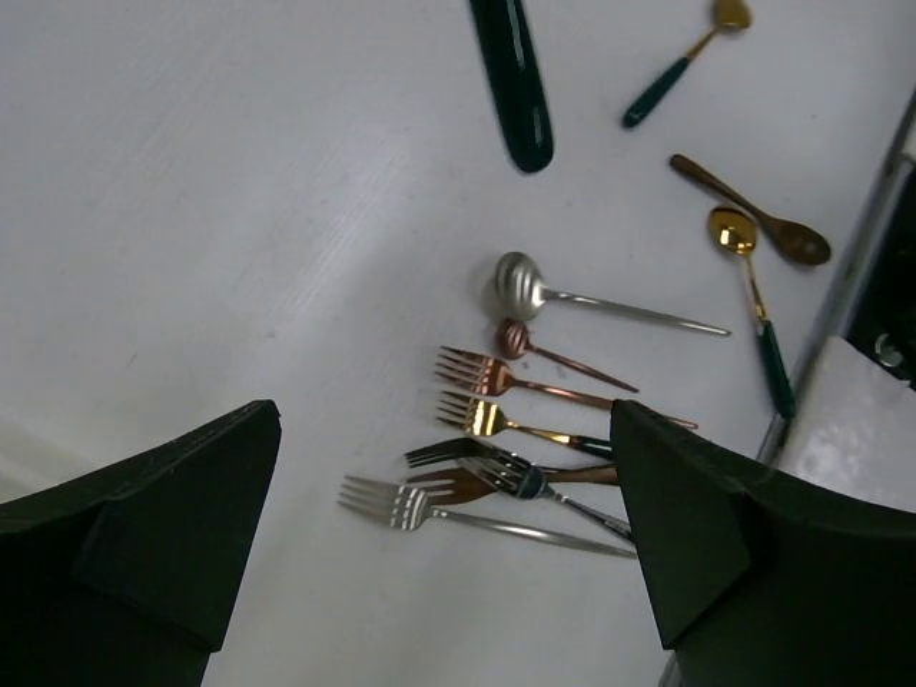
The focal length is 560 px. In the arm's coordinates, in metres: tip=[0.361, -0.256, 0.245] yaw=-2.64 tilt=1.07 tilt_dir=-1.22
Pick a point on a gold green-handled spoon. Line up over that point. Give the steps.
Gold green-handled spoon: pixel (733, 229)
Where the gripper would land: (364, 429)
Offset right in the image ≈ 0.296 m
Offset up in the image ≈ 0.162 m
Image right, in the arm's axes = (cos(yaw), sin(yaw)) = (cos(-2.64), sin(-2.64)) = (-0.877, -0.481)
Image up, in the arm's axes = (-sin(yaw), cos(yaw)) = (0.481, -0.877)
Move = offset right × image right + offset up × image up = 0.296 × (-0.877, -0.481) + 0.162 × (0.481, -0.877) = (-0.182, -0.284) m
Target = tip + move = (0.361, -0.256) + (-0.182, -0.284) = (0.179, -0.540) m
Length of the move = √((-0.182)² + (-0.284)²) = 0.337 m
Lined up before the move (within 0.02 m)? 0.337 ≥ 0.02, so no
